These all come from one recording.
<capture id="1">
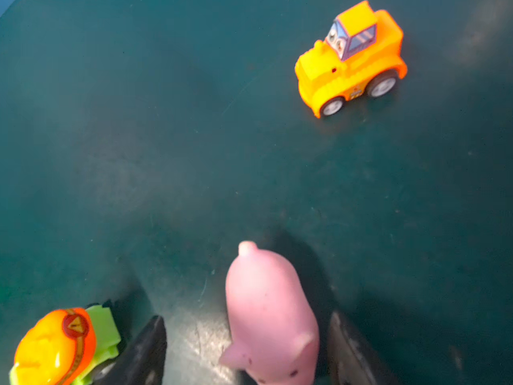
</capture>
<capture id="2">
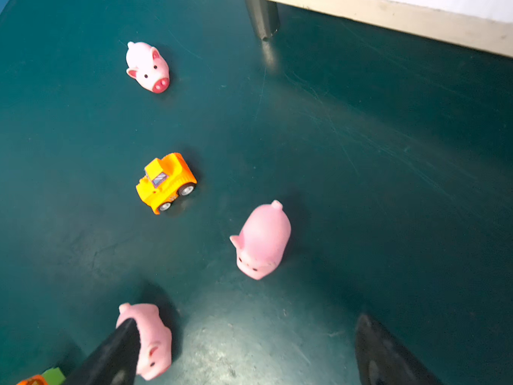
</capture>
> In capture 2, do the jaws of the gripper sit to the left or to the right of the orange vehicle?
Right.
